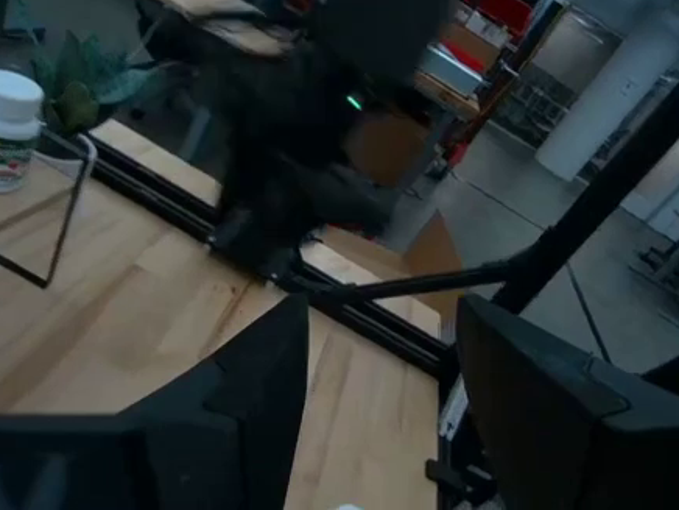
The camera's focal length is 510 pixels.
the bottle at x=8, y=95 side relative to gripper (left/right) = left
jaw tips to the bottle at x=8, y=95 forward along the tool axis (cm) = 31.4
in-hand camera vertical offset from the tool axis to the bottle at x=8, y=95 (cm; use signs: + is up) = 2.3
